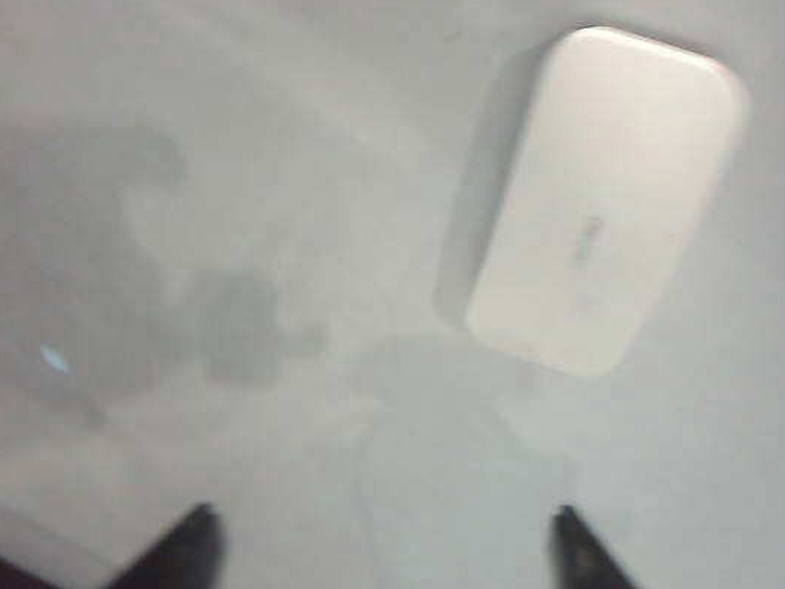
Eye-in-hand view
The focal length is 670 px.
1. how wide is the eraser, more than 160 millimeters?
No.
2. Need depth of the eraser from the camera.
It's about 247 millimeters away.
